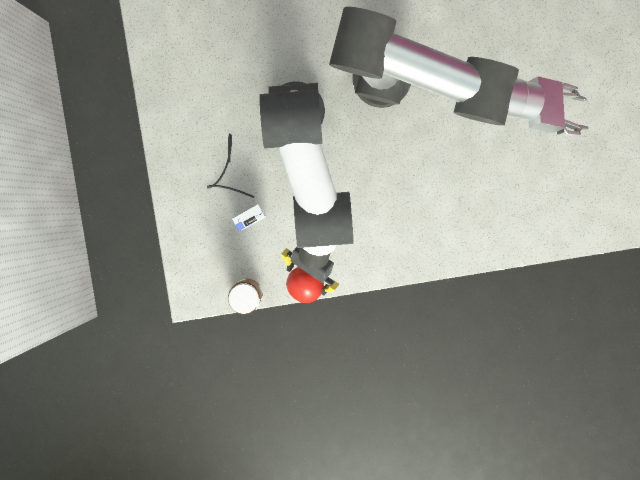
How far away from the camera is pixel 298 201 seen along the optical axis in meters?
2.469

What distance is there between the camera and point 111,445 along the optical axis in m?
3.971

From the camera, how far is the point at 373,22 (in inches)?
95.05

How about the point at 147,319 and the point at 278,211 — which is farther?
the point at 147,319

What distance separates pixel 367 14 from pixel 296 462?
1.887 m

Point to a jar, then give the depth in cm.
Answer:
[245, 296], 286.1 cm

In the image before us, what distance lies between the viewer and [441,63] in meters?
2.477

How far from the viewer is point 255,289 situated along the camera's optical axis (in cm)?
286.7

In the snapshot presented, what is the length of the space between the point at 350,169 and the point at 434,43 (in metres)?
0.336

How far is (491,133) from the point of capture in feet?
9.851

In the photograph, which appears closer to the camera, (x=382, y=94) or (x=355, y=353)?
(x=382, y=94)

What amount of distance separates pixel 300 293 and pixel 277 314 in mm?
1278

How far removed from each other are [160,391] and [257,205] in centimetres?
121.9

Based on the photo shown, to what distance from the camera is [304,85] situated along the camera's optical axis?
9.371ft

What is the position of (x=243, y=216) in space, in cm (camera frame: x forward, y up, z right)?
(291.6, 5.1, -16.5)

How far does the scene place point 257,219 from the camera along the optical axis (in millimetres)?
2916

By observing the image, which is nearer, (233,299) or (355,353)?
(233,299)

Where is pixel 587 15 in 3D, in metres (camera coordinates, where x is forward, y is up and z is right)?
(2.995, 0.498, 0.593)
